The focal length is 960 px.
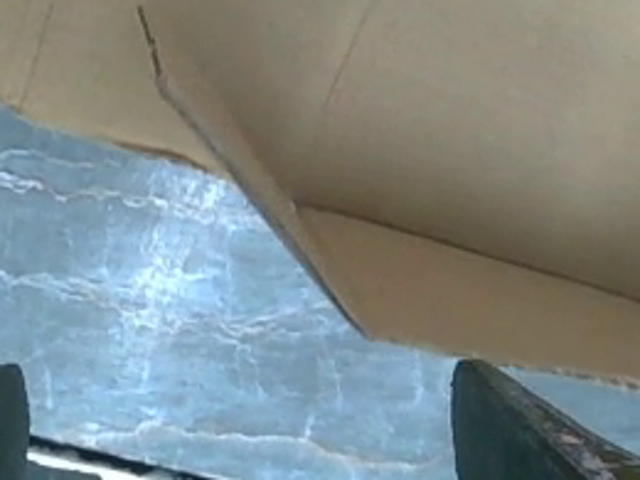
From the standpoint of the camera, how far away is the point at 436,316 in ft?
0.677

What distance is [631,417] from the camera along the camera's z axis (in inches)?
10.91

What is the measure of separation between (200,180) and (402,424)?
0.091 meters

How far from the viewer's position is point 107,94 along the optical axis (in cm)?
20.0

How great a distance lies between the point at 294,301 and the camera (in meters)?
0.234

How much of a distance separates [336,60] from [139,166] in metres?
0.048

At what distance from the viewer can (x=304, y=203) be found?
0.221m

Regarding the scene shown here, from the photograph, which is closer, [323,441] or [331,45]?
[331,45]

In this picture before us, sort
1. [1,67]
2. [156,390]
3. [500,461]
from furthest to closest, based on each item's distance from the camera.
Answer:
1. [156,390]
2. [1,67]
3. [500,461]

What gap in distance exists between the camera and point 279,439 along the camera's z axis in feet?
0.826

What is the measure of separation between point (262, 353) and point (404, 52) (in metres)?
0.081

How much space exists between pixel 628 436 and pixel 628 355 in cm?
5.7

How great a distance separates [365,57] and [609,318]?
91 millimetres

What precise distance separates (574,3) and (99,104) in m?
0.105

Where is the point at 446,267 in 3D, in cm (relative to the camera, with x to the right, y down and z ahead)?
(2.9, 0.6, 22.6)

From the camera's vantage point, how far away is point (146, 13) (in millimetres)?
194

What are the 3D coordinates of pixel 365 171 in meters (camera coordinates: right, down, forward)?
(0.010, -0.016, 0.221)

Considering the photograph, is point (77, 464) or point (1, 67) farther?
point (77, 464)

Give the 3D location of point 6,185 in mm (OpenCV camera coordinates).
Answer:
(-68, -12, 204)

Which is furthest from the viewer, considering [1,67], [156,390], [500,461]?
[156,390]

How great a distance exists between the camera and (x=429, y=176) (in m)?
0.226

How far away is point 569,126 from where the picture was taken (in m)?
0.229
